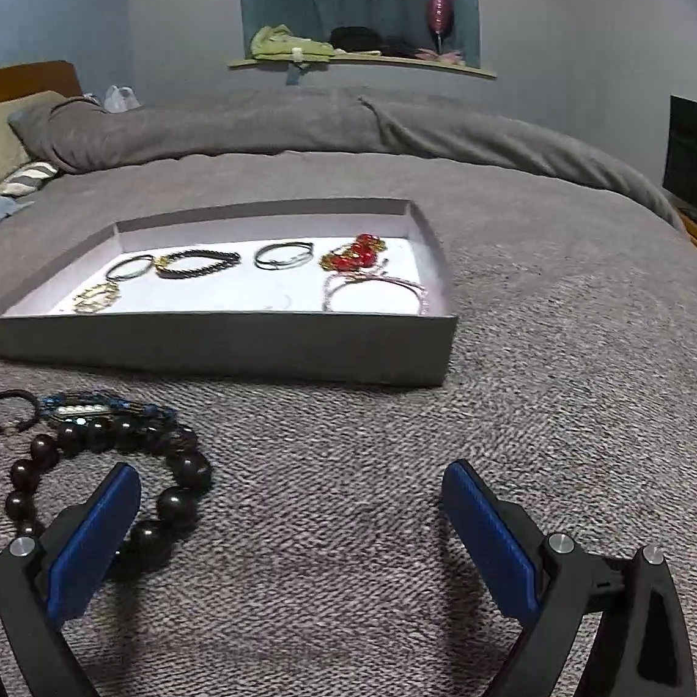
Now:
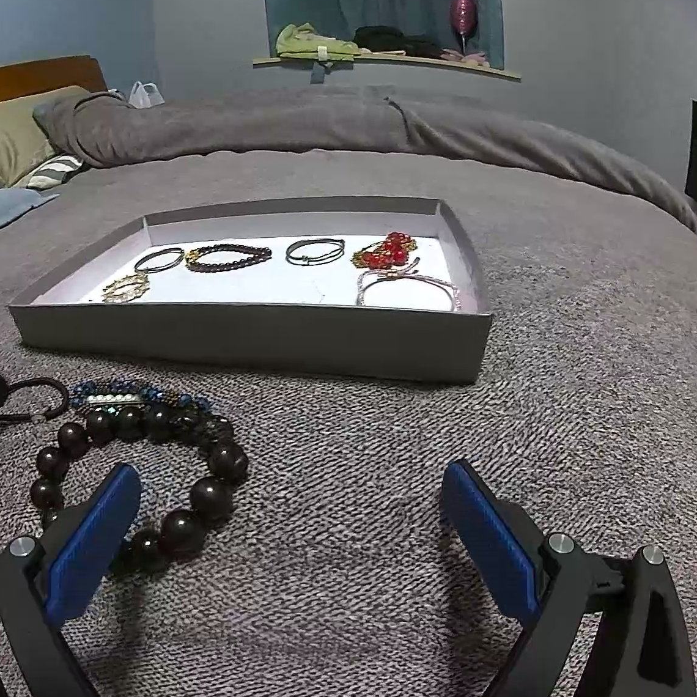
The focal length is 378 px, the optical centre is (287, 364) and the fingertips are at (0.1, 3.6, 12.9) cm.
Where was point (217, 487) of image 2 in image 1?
[182, 497]
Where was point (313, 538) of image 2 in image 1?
[279, 546]
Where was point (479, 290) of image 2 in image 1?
[446, 291]
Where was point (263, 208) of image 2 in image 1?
[233, 213]
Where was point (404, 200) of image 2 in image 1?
[374, 201]
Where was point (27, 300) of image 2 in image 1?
out of view
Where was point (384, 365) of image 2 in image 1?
[350, 370]
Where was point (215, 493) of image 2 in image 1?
[180, 503]
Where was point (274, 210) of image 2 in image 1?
[245, 214]
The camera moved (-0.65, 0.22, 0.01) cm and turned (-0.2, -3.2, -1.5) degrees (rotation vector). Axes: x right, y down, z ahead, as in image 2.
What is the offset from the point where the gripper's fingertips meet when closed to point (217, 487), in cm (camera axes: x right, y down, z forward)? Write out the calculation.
Match in image 1: (182, 497)
Lens distortion: too large to triangulate
Estimated depth ~ 11.8 cm
Right of the camera ~ -2.3 cm
Down from the camera ~ 4.1 cm
Offset = (right, down, depth) - fingertips = (-2.3, 4.1, 11.8) - (0.1, 3.6, 12.9) = (-2.4, 0.5, -1.1) cm
If I closed now, would that point be between the fingertips? maybe
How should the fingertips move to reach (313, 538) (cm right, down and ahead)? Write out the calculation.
Match in image 1: (279, 546)
Lens distortion: too large to triangulate
Estimated depth ~ 11.4 cm
Right of the camera ~ 0.9 cm
Down from the camera ~ 5.7 cm
Offset = (right, down, depth) - fingertips = (0.9, 5.7, 11.4) - (0.1, 3.6, 12.9) = (0.8, 2.1, -1.5) cm
If I closed now, would that point be between the fingertips? maybe
